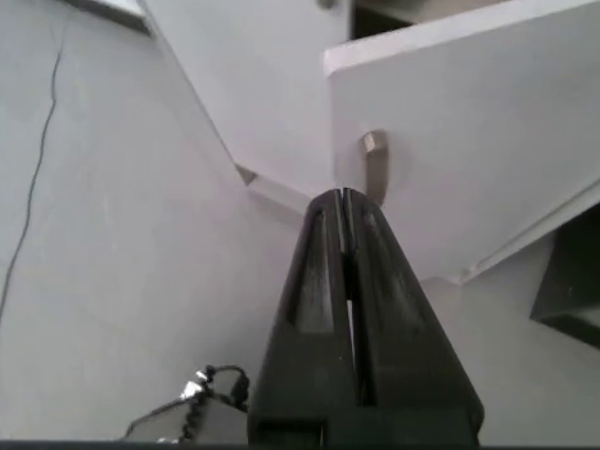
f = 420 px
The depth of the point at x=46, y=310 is 97.8cm.
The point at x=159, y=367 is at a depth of 90.5cm.
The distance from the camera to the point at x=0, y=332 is 100.0cm.
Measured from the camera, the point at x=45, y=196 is 104.5cm away.
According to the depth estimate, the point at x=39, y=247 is 101.3cm from the camera.
